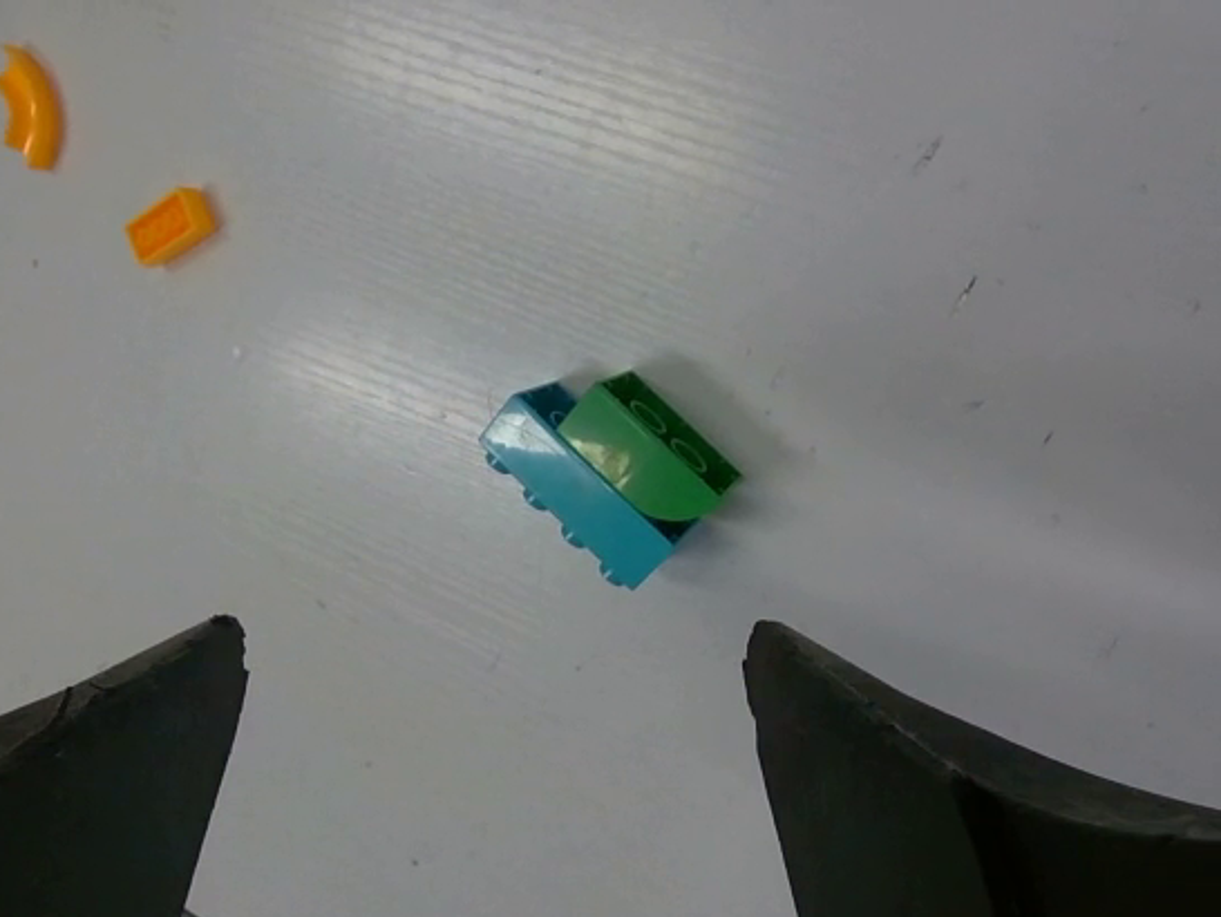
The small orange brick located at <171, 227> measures 2.0 centimetres across.
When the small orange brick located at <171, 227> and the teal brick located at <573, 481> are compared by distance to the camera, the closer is the teal brick.
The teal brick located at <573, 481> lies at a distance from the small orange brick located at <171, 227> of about 18.0 centimetres.
